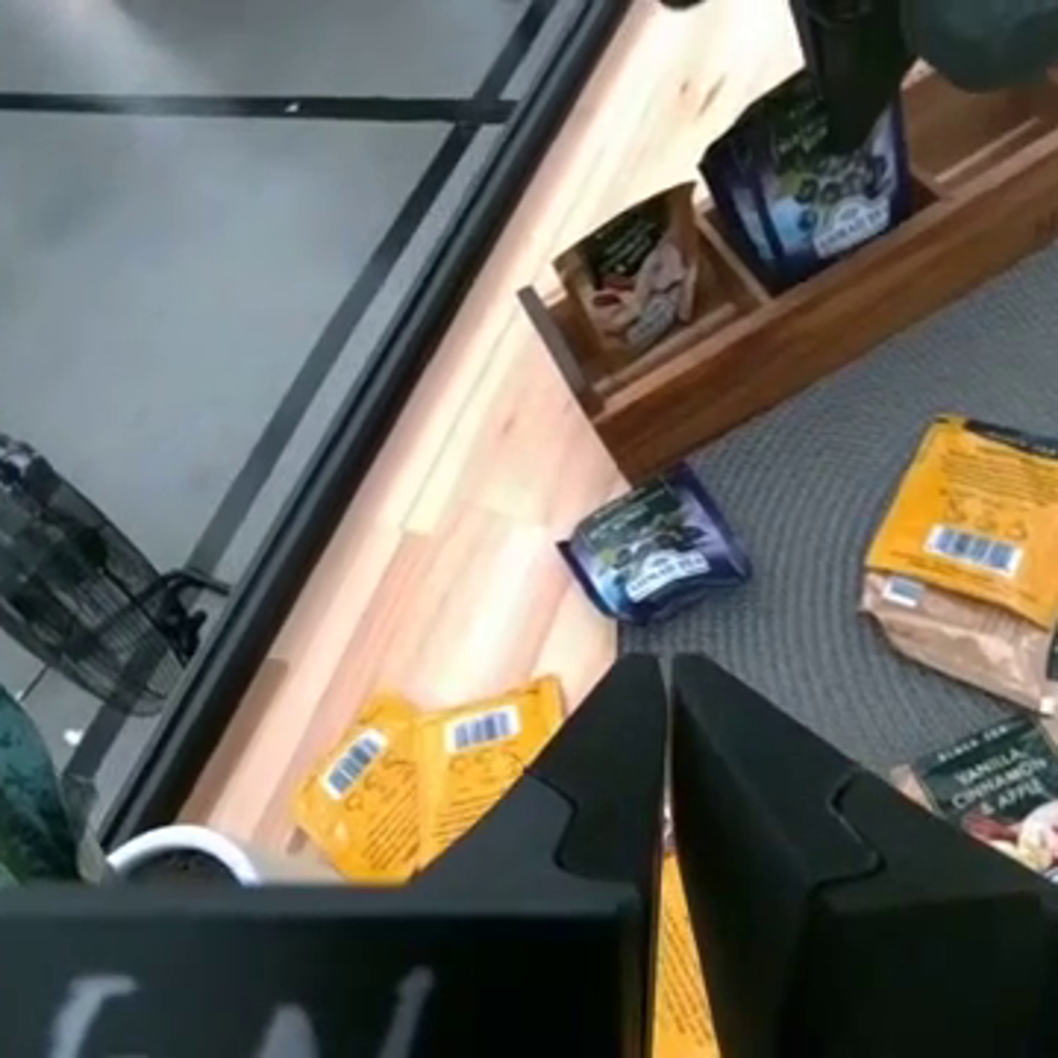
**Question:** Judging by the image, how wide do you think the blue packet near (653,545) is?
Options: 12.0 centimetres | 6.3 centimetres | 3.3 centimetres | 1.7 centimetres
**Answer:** 6.3 centimetres

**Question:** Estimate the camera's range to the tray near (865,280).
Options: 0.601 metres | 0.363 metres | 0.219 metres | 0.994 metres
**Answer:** 0.363 metres

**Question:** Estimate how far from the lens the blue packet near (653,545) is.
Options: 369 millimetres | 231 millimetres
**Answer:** 369 millimetres

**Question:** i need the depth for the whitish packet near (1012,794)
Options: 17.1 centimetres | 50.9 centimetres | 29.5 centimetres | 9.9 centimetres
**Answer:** 29.5 centimetres

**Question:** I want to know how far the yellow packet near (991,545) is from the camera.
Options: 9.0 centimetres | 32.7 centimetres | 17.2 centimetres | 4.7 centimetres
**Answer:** 32.7 centimetres

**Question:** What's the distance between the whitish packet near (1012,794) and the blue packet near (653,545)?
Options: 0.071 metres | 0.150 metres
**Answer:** 0.150 metres

